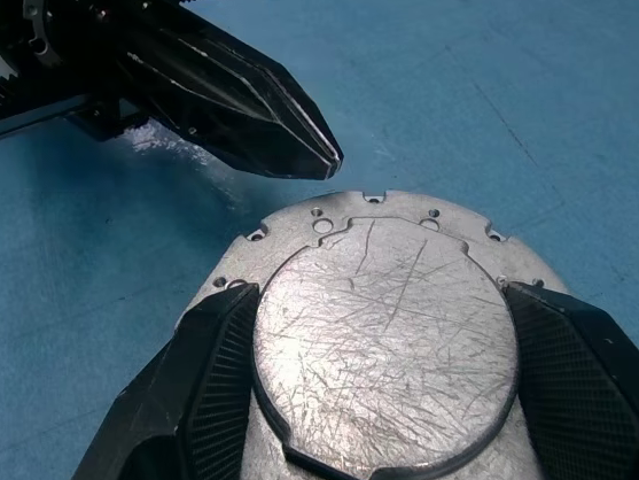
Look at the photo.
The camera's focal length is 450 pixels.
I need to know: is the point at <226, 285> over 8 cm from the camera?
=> yep
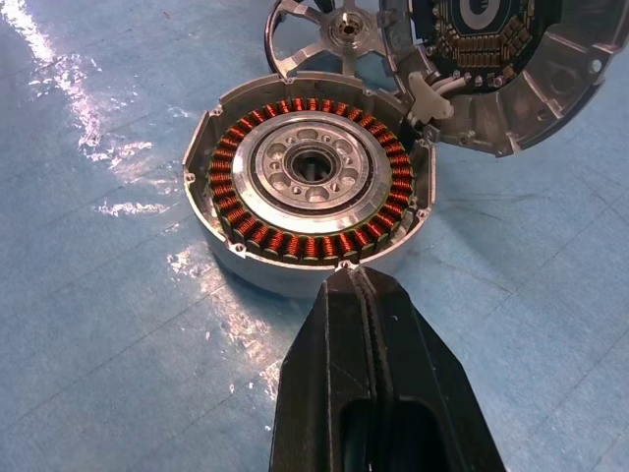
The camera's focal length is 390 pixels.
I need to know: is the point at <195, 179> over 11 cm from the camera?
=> yep
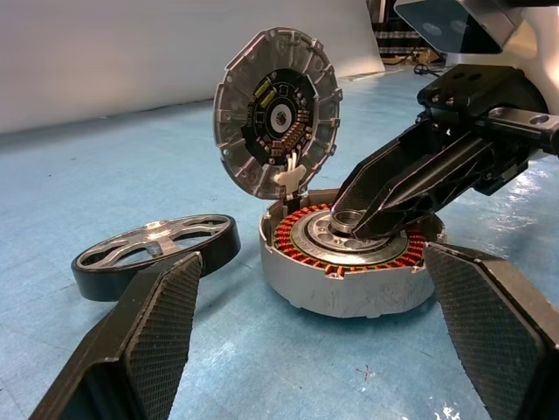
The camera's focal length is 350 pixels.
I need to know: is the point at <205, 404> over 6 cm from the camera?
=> yep
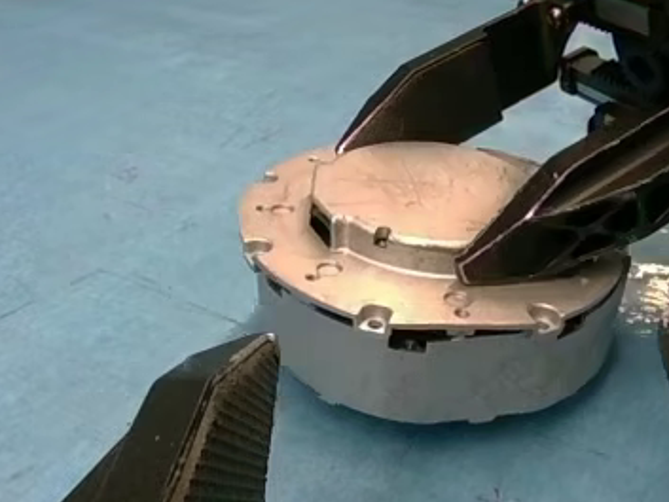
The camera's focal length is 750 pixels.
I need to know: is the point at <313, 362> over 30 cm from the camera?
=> nope
